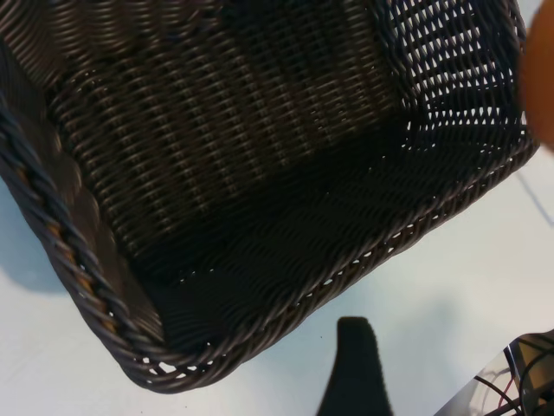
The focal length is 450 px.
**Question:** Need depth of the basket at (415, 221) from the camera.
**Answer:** 228 mm.

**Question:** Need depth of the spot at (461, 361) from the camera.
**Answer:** 381 mm.

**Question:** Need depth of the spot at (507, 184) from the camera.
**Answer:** 404 mm.

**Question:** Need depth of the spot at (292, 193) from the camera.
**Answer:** 272 mm.

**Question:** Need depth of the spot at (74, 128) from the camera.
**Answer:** 213 mm.

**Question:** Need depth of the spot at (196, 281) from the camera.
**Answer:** 236 mm.

